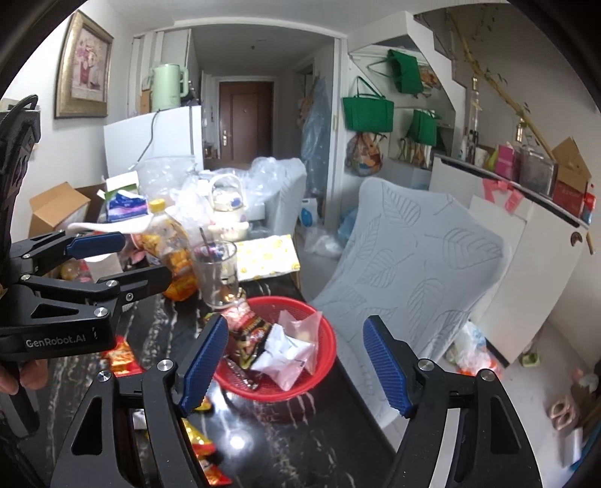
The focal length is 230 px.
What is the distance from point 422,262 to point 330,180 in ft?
5.43

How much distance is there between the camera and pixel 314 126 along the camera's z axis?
1.93 meters

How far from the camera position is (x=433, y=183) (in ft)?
4.43

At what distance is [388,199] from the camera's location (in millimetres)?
557

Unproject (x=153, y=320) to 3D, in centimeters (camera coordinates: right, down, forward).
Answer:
(-27.3, 12.3, 37.3)

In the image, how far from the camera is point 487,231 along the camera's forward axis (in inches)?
13.40

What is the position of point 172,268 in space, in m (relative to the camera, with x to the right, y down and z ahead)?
(-0.226, 0.023, 0.380)

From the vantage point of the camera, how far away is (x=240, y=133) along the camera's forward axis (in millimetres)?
3396

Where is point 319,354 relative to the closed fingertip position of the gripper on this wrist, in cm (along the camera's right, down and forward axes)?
(3.2, 9.9, 17.0)

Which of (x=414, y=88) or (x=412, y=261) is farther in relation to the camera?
(x=414, y=88)

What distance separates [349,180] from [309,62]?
1637mm

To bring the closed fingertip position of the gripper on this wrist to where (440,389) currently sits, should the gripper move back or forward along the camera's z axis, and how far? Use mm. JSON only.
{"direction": "back", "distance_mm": 70}

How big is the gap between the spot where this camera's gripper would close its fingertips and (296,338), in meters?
0.19

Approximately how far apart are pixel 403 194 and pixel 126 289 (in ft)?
1.97

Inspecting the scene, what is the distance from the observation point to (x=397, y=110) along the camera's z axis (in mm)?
1758

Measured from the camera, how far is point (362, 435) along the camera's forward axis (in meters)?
0.22

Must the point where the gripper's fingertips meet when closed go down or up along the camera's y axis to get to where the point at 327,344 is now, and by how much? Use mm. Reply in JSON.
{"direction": "down", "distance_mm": 83}

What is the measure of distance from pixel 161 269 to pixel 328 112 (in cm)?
209.9

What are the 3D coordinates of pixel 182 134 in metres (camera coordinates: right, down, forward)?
(-0.520, -0.561, 0.866)

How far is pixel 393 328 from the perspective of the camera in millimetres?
485

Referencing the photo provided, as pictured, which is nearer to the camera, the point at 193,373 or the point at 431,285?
the point at 193,373

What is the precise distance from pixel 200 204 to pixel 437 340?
62.8 centimetres

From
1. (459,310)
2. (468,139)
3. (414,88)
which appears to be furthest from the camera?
(414,88)

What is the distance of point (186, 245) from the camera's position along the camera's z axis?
39.6 centimetres

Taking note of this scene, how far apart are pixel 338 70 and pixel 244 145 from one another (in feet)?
7.95

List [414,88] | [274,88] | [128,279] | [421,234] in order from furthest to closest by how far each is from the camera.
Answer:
[274,88] → [414,88] → [421,234] → [128,279]

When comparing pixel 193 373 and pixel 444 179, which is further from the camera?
pixel 444 179
